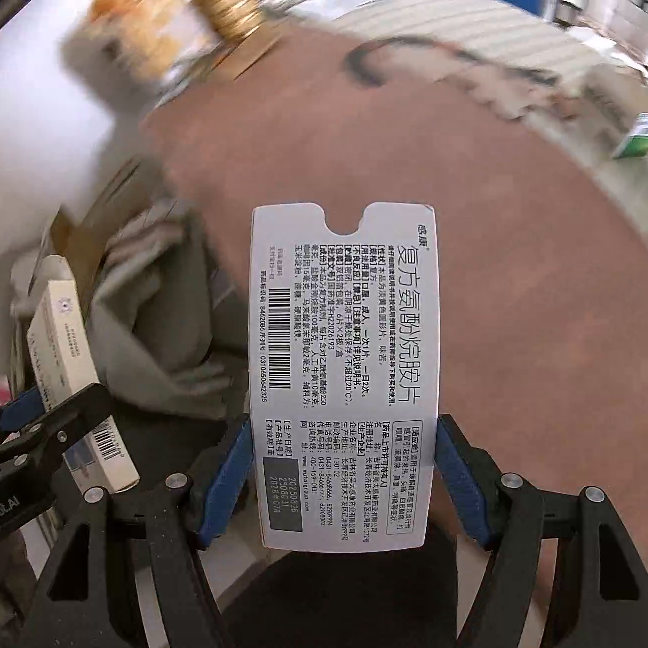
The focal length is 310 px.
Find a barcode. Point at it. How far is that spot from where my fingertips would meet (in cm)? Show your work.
Where the fingertips would meet: at (343, 422), depth ≈ 12.9 cm
Barcode: at (280, 339), depth ≈ 11.1 cm
Forward = object depth − fingertip depth = 11.1 − 12.9 = -1.8 cm
Right of the fingertips ≈ -2.3 cm
Down from the fingertips ≈ -3.6 cm
Distance = √(forward² + right² + down²) = √((-1.8)² + (-2.3)² + (-3.6)²) = 4.6 cm
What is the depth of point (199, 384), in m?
0.773
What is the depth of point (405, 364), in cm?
11.4
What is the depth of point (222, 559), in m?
0.724
